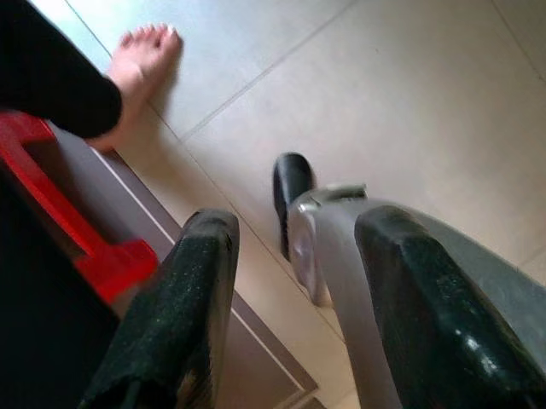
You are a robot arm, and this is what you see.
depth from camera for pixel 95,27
I'd estimate 60cm.
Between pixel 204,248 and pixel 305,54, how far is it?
Close to 61cm.
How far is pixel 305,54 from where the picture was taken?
The depth is 62cm.
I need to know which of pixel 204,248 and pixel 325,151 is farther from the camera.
Pixel 325,151.
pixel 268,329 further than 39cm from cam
yep
